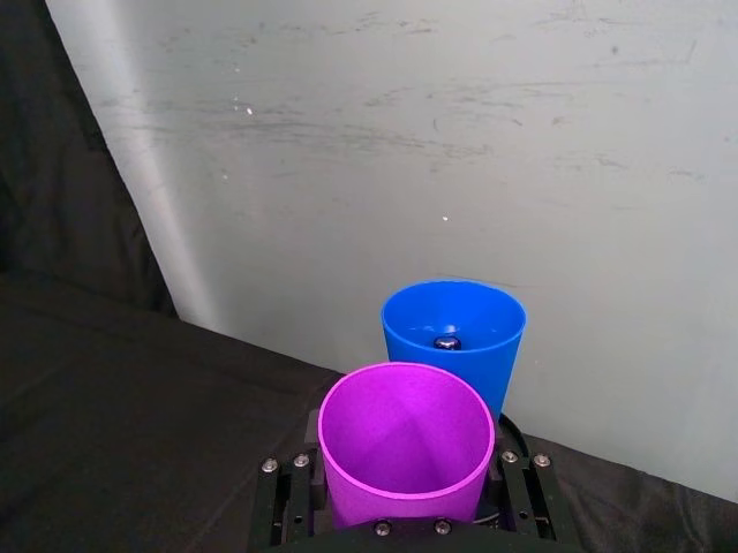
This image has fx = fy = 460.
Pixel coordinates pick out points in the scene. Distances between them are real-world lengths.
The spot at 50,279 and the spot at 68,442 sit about 363 millimeters from each other.
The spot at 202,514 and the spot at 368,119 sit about 495 millimeters from each other.
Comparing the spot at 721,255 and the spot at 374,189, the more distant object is the spot at 374,189.
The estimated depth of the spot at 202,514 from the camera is 319 millimeters.
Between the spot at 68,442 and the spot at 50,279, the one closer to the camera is the spot at 68,442.
